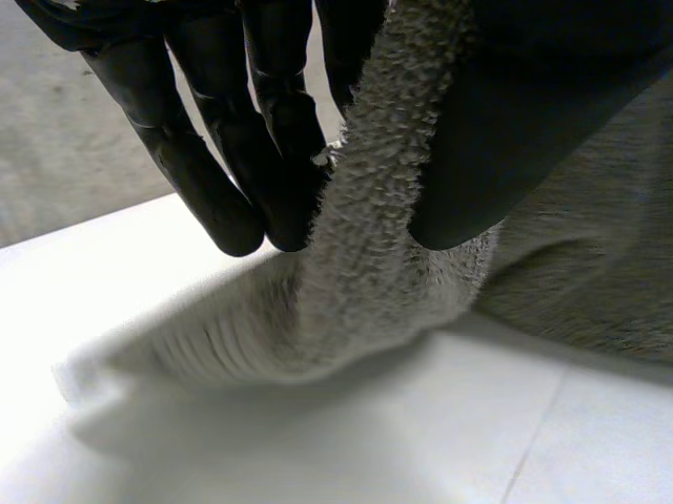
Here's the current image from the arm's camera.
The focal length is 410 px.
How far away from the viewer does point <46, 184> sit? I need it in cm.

47.8

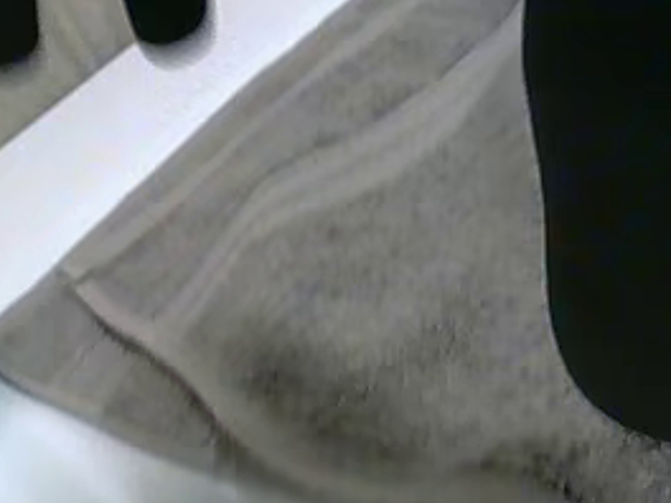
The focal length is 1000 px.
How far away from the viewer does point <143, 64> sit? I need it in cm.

60.3

